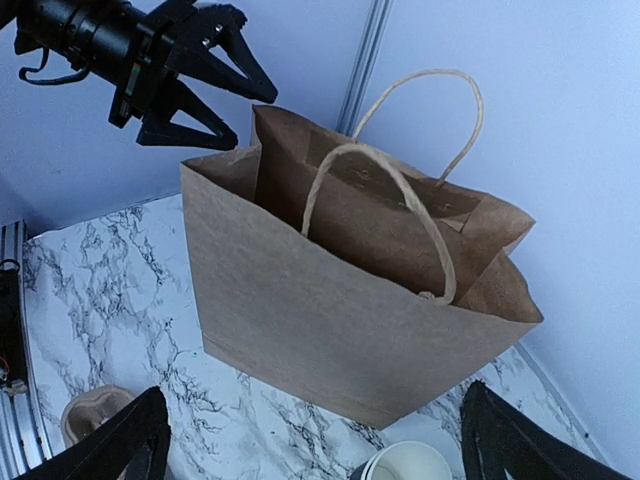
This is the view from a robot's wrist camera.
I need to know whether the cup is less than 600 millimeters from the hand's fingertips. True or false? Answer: True.
